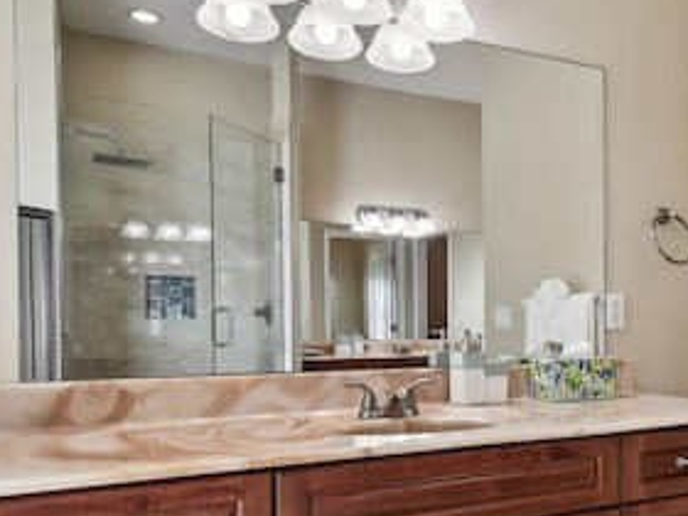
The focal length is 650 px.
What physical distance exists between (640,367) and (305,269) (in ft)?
3.75

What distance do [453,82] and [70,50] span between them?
93 cm

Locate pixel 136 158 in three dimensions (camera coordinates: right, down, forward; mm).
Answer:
(-440, -207, 1653)

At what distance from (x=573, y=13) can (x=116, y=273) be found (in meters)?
1.54

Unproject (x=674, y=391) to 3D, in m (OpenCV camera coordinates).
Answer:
(1.14, 0.45, 2.03)

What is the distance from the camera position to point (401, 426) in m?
1.47

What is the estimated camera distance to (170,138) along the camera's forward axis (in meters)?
1.68

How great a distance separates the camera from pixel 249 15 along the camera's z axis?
1715 millimetres

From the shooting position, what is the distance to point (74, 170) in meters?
1.61

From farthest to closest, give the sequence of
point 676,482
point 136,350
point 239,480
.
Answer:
1. point 136,350
2. point 676,482
3. point 239,480

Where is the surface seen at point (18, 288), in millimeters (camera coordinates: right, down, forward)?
(-651, 81, 1542)

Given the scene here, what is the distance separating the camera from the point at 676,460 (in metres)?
1.33

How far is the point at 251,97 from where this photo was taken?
176 cm

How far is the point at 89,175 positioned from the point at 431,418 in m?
0.93

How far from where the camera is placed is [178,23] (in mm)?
1718

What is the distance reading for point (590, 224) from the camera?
2.02 meters

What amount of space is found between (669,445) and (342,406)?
810 mm

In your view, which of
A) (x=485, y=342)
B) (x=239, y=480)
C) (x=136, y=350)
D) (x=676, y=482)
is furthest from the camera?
(x=485, y=342)

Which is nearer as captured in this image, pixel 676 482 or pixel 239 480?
pixel 239 480

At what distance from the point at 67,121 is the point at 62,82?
84 millimetres

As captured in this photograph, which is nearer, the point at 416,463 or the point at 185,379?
the point at 416,463

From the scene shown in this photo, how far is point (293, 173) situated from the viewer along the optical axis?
1757 mm

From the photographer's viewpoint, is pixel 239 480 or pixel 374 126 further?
pixel 374 126
